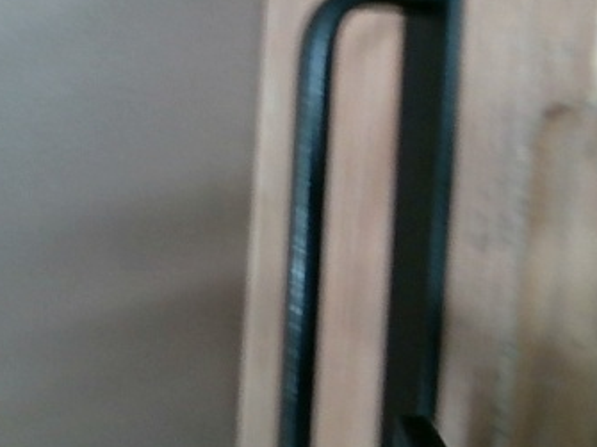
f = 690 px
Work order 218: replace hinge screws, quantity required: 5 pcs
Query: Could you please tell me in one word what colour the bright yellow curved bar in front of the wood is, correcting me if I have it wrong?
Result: Black
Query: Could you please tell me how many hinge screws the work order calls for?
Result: The work order calls for 5 pcs of hinge screws.
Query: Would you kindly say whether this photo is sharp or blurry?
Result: The photo is blurry, with soft edges throughout.
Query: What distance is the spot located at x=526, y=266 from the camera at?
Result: 0.149 metres
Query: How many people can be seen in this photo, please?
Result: There are no people visible in the photo.
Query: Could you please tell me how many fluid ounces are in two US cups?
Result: Two US cups contain 16 US fluid ounces.
